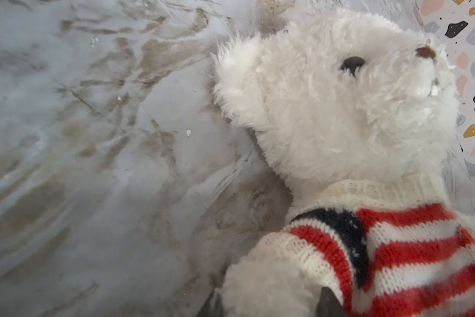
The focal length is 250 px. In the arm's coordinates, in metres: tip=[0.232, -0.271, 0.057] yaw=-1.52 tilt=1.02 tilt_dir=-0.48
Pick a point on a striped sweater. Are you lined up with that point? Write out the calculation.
Striped sweater: at (417, 260)
Going straight down, the gripper lands at: (268, 308)
Offset right in the image ~ 0.057 m
Offset up in the image ~ 0.015 m
Image right, in the arm's axes = (cos(yaw), sin(yaw)) = (cos(-1.52), sin(-1.52)) = (0.051, -0.999)
Image up, in the arm's axes = (-sin(yaw), cos(yaw)) = (0.999, 0.051)
Move = offset right * image right + offset up * image up = 0.057 * (0.051, -0.999) + 0.015 * (0.999, 0.051) = (0.018, -0.056) m
Goal = tip + move = (0.232, -0.271) + (0.018, -0.056) = (0.250, -0.327) m
Distance to move = sqrt(0.018**2 + (-0.056)**2) = 0.059 m
Lined up (within 0.02 m)? 0.059 >= 0.02, so no
